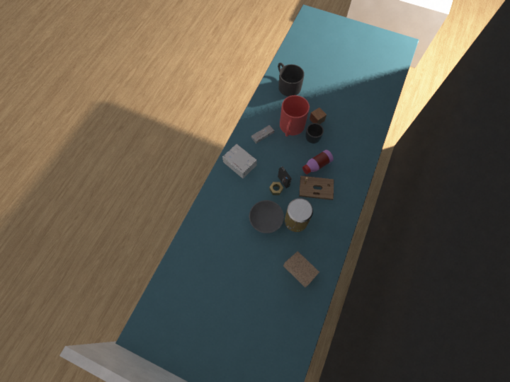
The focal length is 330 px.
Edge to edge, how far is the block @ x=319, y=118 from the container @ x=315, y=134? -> 0.017 m
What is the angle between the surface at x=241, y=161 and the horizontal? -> 0 deg
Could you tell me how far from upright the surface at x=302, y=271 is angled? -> 50 deg
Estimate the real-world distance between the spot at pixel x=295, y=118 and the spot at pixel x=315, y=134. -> 0.128 m
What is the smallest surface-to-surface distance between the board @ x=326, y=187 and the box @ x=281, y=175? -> 0.033 m
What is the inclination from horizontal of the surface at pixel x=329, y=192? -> 0 deg
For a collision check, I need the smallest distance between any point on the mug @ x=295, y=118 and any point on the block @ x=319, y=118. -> 0.022 m
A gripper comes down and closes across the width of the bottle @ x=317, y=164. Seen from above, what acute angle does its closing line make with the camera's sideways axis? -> 56 deg
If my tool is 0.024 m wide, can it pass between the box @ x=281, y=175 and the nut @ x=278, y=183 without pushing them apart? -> no
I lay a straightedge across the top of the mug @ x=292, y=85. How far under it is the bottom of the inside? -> 0.069 m
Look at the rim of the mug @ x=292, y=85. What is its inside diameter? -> 0.084 m
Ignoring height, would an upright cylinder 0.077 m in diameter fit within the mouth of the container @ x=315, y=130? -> no
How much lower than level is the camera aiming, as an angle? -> 67 deg
